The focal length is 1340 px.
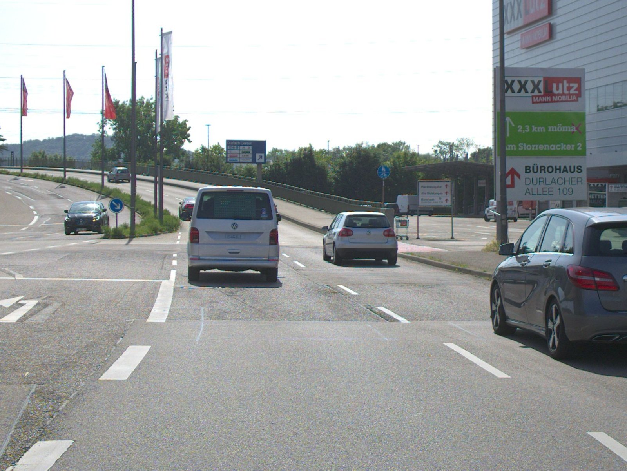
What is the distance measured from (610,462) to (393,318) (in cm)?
1018

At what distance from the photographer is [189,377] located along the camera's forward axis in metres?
11.6

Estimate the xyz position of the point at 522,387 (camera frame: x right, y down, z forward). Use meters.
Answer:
(1.73, 1.25, 11.13)

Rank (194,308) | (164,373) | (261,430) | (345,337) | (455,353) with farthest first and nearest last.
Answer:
(194,308)
(345,337)
(455,353)
(164,373)
(261,430)

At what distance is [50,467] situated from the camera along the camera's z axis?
7730mm

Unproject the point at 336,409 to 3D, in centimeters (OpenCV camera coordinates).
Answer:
(17, 128, 990)

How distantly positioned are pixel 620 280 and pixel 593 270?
27cm

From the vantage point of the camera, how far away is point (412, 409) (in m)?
9.91

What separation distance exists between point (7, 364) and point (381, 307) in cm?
821

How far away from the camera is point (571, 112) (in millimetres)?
43118

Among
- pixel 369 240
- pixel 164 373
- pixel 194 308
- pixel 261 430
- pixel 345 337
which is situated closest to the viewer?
pixel 261 430

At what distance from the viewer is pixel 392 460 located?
26.2 ft

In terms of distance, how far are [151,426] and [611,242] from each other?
5.36 meters

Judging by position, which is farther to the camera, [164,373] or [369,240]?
[369,240]

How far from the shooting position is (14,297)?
67.7 feet

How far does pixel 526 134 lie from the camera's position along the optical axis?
141 ft

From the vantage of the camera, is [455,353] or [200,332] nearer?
[455,353]

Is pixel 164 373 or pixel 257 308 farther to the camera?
pixel 257 308

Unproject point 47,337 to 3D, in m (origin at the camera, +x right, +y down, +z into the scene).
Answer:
(-2.94, 1.12, 14.82)

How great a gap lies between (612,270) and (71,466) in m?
6.35

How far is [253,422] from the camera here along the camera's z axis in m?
9.42

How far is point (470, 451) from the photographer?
8263 mm

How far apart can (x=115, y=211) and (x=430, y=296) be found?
4653cm
